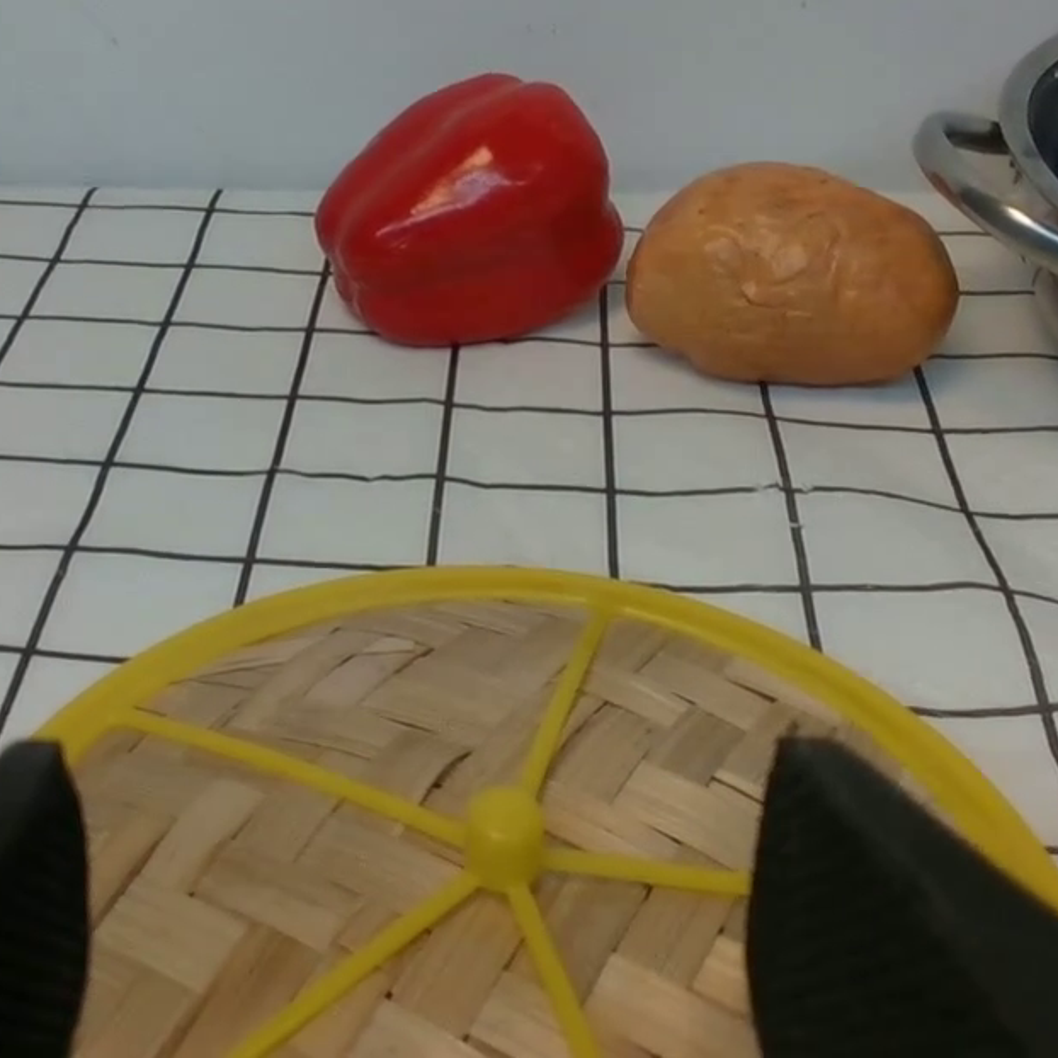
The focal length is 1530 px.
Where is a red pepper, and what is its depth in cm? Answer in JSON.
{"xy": [472, 211], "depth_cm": 45.3}
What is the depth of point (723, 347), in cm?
44.8
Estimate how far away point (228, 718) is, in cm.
33.9
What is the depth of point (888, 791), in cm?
10.6
